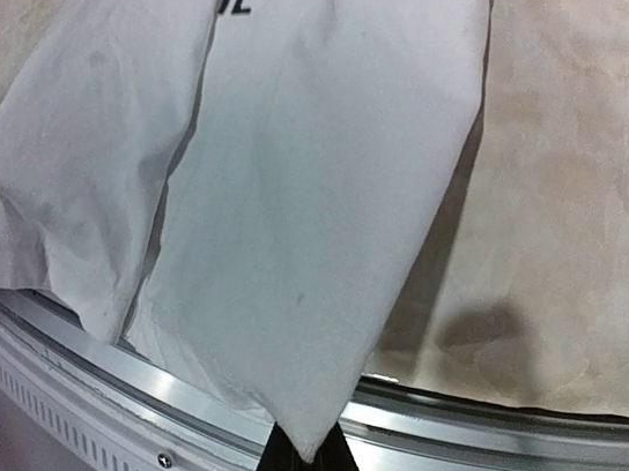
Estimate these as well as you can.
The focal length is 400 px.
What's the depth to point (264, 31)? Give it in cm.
Around 16.9 cm.
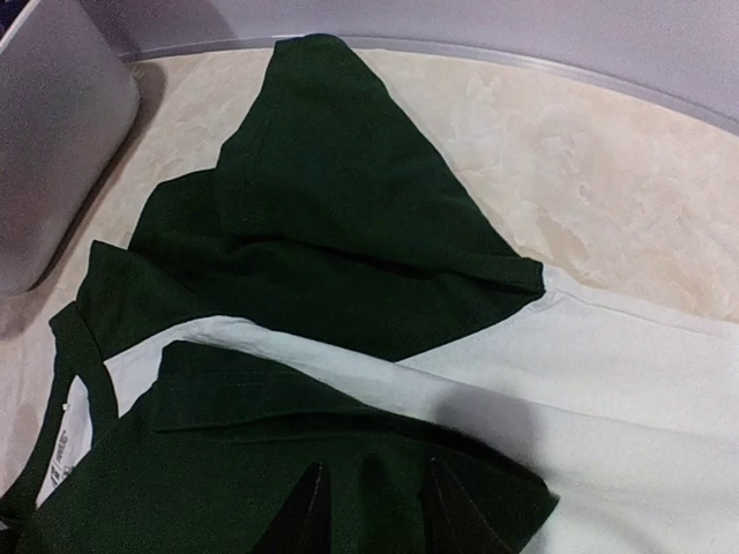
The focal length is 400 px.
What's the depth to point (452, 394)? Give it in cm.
Around 15.0 cm.
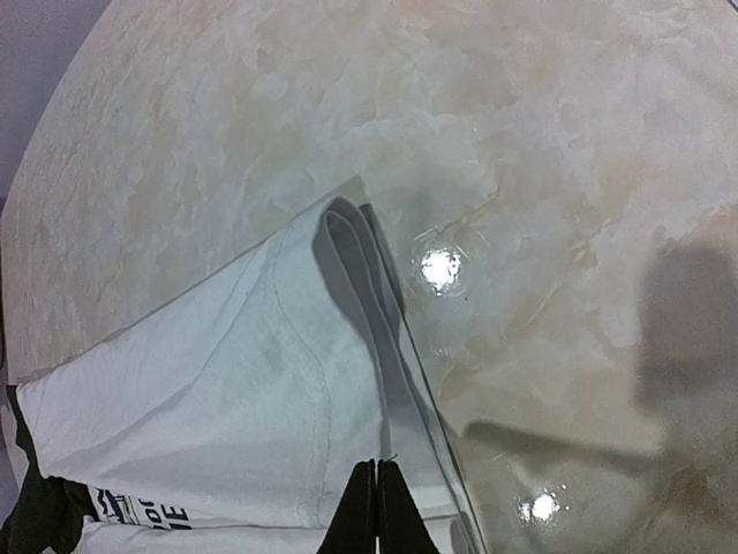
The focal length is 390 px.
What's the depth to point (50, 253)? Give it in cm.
Around 32.1 cm.
